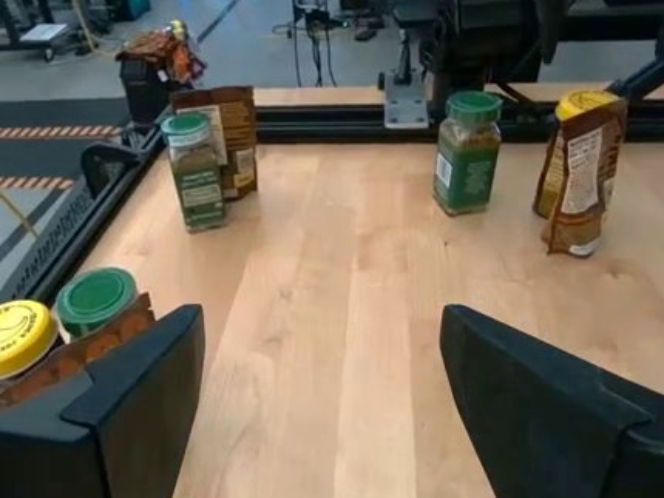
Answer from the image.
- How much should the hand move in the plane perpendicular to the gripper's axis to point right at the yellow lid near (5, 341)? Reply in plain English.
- Move 14.8 cm to the left and 7.6 cm down.
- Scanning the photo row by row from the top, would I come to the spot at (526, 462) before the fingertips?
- No.
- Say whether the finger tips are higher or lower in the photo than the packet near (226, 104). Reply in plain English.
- In the photo, the finger tips appear lower than the packet near (226, 104).
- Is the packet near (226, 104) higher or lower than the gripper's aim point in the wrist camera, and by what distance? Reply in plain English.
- Go 2.2 cm up.
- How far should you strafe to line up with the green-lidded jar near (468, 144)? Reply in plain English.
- Should be 15.4 cm to the right.
